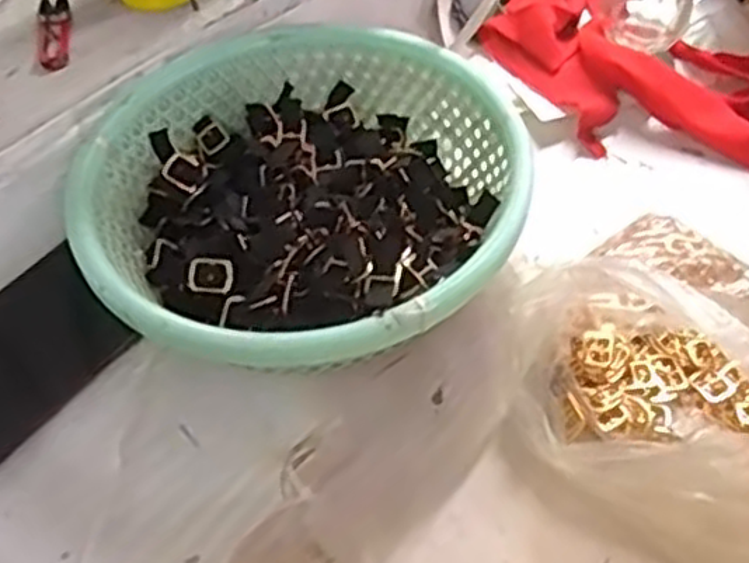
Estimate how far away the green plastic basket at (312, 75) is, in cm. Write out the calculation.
Endpoints: (65, 189), (533, 189)
Actual size ≈ 29.1 cm
Size in pixels = 533 − 65 = 468 px
Focal length ≈ 900 px
Depth = focal length × actual size / size in pixels = 900 × 29.1 / 468 = 56.0 cm
